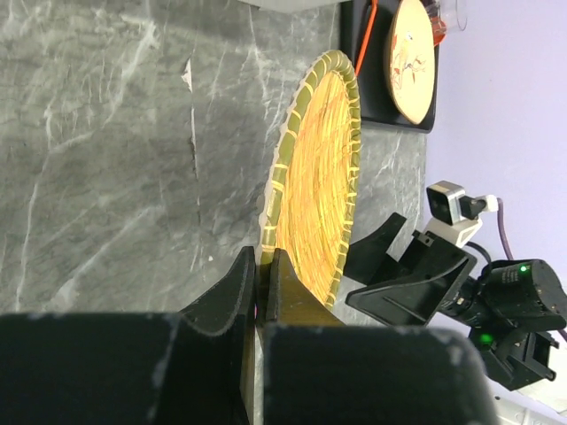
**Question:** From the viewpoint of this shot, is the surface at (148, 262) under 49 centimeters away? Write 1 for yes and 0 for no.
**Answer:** 1

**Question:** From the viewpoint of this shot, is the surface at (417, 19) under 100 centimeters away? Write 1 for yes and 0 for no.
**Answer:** 1

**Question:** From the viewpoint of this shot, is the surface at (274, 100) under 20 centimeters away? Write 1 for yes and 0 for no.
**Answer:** 0

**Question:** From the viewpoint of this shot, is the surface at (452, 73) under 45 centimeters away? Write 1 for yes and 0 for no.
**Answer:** 0

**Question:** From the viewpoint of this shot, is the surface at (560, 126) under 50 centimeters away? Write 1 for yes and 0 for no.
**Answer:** 0

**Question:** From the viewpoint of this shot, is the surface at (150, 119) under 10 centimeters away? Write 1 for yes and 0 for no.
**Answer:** 0

